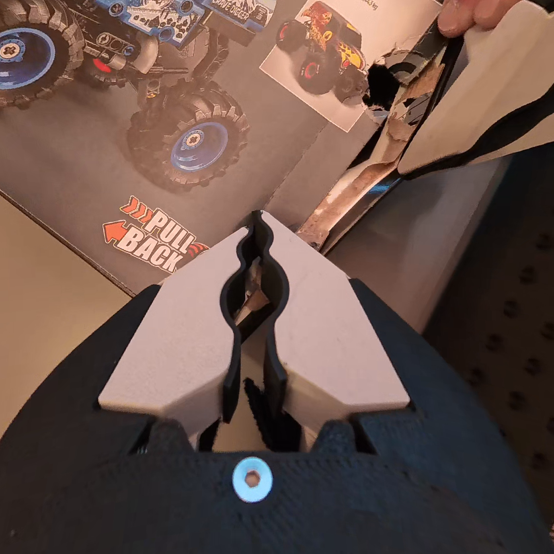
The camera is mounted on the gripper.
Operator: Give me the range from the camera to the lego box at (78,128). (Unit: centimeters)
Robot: 13.1 cm
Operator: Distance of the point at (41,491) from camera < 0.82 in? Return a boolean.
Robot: false
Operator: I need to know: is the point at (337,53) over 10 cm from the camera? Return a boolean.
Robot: true
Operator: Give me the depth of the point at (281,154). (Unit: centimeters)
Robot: 13.6 cm
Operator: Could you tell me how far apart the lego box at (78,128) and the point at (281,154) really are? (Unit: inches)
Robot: 3.5 in
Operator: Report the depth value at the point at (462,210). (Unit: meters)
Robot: 0.212 m
